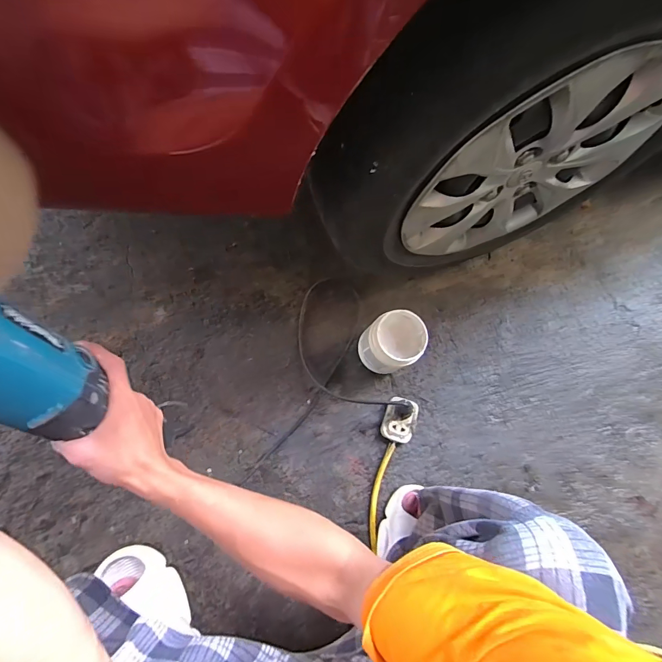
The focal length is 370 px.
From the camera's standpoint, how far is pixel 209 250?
0.748 metres

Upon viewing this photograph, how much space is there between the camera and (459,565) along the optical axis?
11.69 inches

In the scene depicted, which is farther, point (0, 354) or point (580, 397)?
point (580, 397)

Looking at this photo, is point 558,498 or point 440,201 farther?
point 558,498

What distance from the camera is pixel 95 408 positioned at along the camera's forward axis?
14.29 inches

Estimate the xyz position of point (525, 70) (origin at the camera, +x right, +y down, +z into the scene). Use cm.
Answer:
(18.6, -24.9, 35.6)

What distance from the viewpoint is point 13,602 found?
264 millimetres

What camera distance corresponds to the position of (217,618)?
60.6 centimetres

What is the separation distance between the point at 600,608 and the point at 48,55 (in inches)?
27.22

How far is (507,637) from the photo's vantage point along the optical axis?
0.733 ft

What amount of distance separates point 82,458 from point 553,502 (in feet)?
2.531

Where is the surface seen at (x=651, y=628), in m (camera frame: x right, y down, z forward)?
(0.563, 0.523, 0.655)

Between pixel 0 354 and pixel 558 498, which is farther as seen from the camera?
pixel 558 498

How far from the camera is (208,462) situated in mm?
661

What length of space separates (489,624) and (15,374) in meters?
0.385

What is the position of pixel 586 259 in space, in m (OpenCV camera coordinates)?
(0.589, -0.165, 0.858)

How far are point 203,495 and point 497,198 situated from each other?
0.565 meters

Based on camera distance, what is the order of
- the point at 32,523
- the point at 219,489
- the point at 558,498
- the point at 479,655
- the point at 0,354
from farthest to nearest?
the point at 558,498 > the point at 32,523 > the point at 219,489 > the point at 0,354 > the point at 479,655

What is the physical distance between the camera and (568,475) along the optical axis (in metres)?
0.729

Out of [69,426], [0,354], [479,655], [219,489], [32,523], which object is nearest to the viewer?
[479,655]

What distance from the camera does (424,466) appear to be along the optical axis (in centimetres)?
70.9

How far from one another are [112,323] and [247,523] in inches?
19.65

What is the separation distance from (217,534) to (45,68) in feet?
1.650
